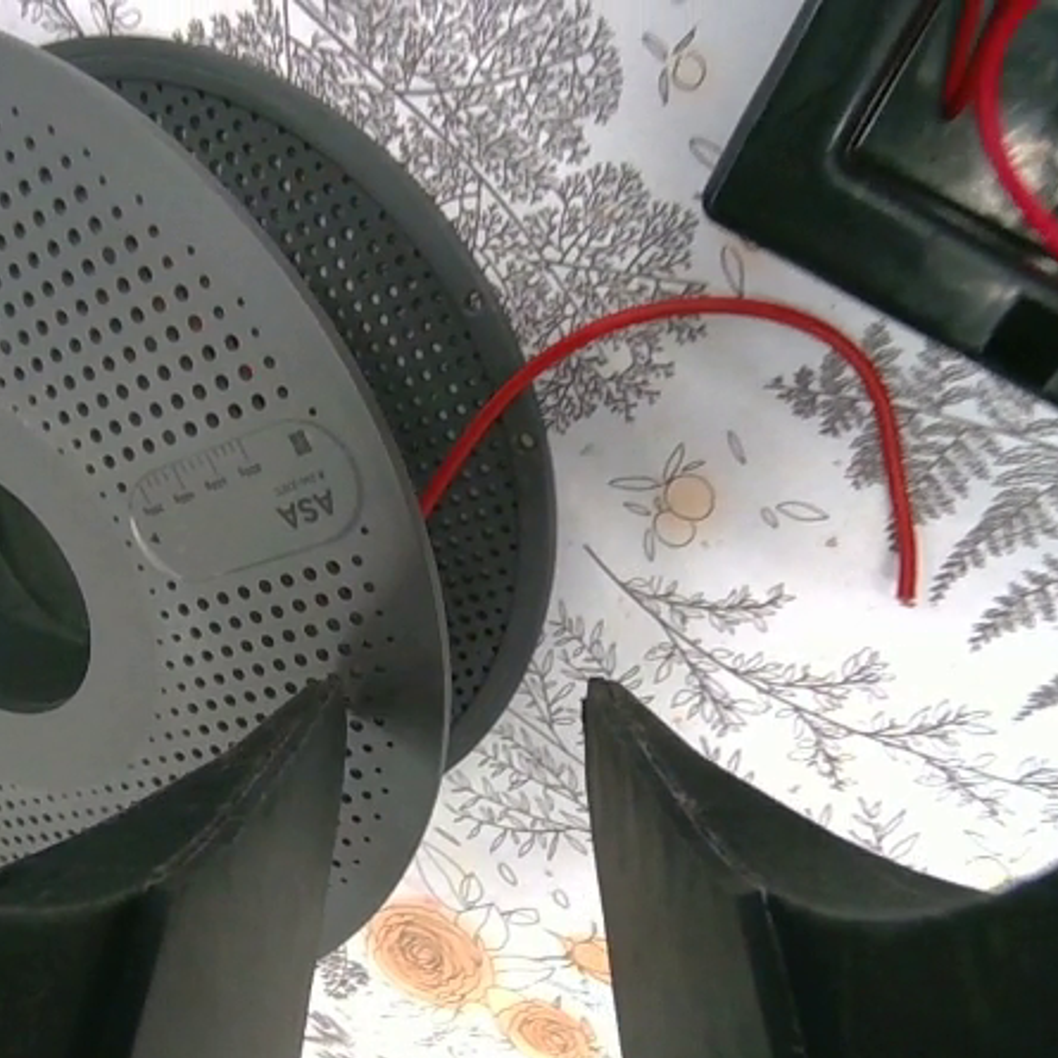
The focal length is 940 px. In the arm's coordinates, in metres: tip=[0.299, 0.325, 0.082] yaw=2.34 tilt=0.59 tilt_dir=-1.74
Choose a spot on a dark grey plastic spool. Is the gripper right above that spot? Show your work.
Dark grey plastic spool: at (388, 267)
Spot straight below the gripper: (462, 701)
Offset right in the image ≈ -0.041 m
Offset up in the image ≈ 0.060 m
Image right, in the arm's axes = (cos(yaw), sin(yaw)) = (cos(2.34), sin(2.34)) = (-0.696, 0.718)
Image up, in the arm's axes = (-sin(yaw), cos(yaw)) = (-0.718, -0.696)
Move = offset right × image right + offset up × image up = -0.041 × (-0.696, 0.718) + 0.060 × (-0.718, -0.696) = (-0.015, -0.071) m
Target = tip + move = (0.299, 0.325) + (-0.015, -0.071) = (0.284, 0.254) m
Length of the move = √((-0.015)² + (-0.071)²) = 0.073 m
Lined up (within 0.02 m)? 0.073 ≥ 0.02, so no
